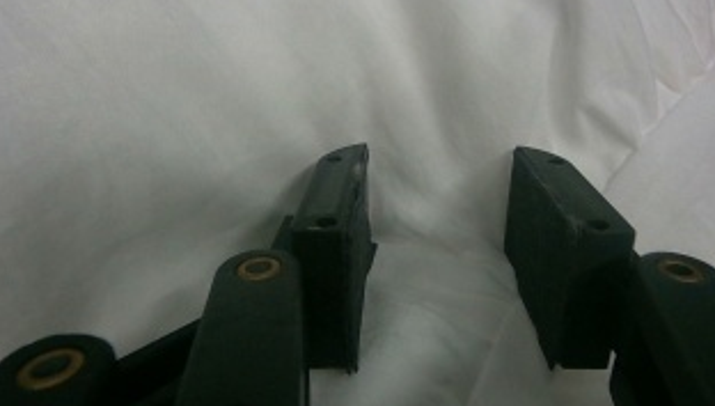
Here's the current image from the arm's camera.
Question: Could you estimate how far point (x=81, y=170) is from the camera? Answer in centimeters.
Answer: The distance from the camera to point (x=81, y=170) is 9.7 cm.

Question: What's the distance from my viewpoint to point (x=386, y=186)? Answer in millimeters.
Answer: In camera coordinates, point (x=386, y=186) has a depth of 146 mm.

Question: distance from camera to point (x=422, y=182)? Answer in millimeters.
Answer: The camera sees point (x=422, y=182) at a depth of 153 mm.

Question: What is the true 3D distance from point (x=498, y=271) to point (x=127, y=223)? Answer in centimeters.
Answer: The actual distance between point (x=498, y=271) and point (x=127, y=223) is close to 9.2 cm.

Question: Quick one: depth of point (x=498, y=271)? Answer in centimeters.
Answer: The distance from the camera to point (x=498, y=271) is 13.6 cm.

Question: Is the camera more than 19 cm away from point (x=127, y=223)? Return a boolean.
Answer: False

